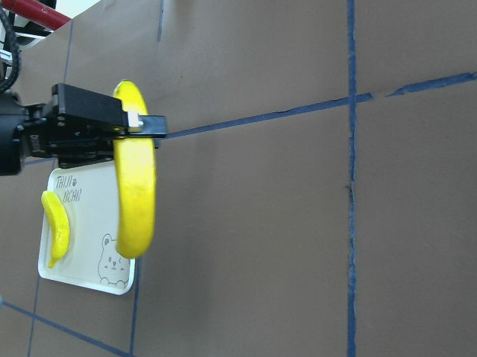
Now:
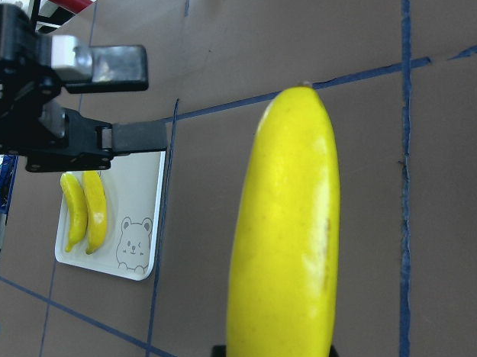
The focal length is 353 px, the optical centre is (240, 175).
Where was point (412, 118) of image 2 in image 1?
[357, 147]
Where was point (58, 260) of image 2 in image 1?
[41, 276]
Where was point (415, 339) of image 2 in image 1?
[361, 343]
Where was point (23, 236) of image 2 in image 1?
[6, 252]
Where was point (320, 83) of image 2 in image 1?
[280, 112]
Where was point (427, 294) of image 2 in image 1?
[371, 304]
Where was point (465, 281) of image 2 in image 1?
[400, 291]
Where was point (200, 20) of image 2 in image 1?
[172, 47]
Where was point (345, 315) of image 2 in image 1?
[303, 323]
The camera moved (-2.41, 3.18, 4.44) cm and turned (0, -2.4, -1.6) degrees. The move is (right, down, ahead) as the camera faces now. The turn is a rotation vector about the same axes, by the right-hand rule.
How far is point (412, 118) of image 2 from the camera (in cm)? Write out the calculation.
Same point in image 1: (357, 147)
Lens distortion: small
With the camera's turn undone = (357, 147) rotated by (0, 2.4, 1.6) degrees = (374, 150)
Disparity in x = 374 - 412 = -38 px
Pixels from centre = 374 - 240 = 134 px
Depth = (focal length × move right - pixels from centre × move ahead) / disparity = (353 × (-2.41) - 134 × 4.44) / (-38) = (-850.73 - 594.96) / (-38) = -1445.69 / (-38) = 38.0 cm
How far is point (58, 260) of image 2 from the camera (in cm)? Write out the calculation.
Same point in image 1: (41, 276)
Lens distortion: small
With the camera's turn undone = (41, 276) rotated by (0, 2.4, 1.6) degrees = (57, 268)
Disparity in y = 268 - 260 = 8 px, too small to triangulate
Estimated depth ≈ 83.4 cm
